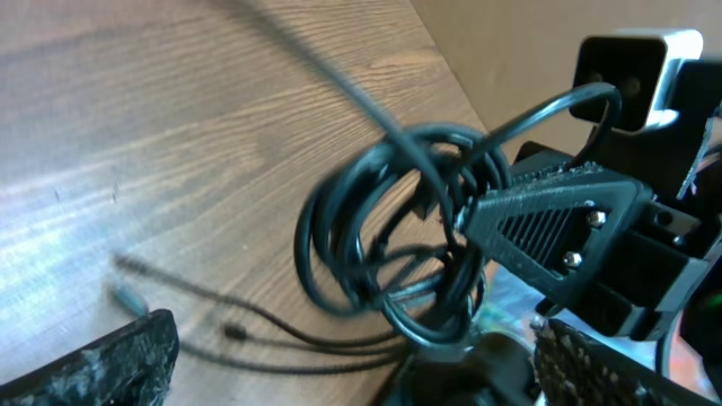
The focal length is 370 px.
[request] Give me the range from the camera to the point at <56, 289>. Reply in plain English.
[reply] In camera coordinates, the point at <56, 289> has a depth of 277 mm.
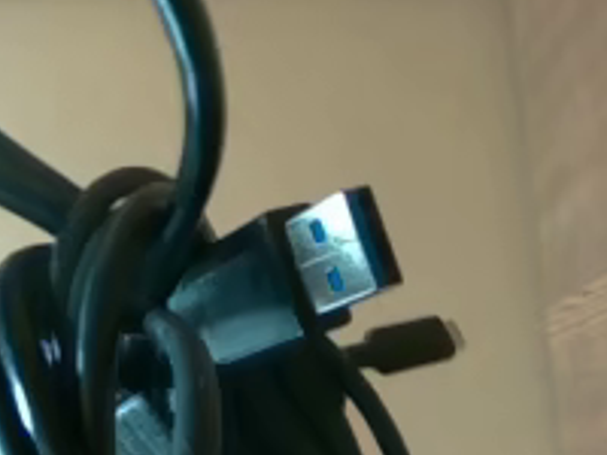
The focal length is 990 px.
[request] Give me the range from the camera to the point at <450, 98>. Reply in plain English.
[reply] In camera coordinates, the point at <450, 98> has a depth of 1081 mm.
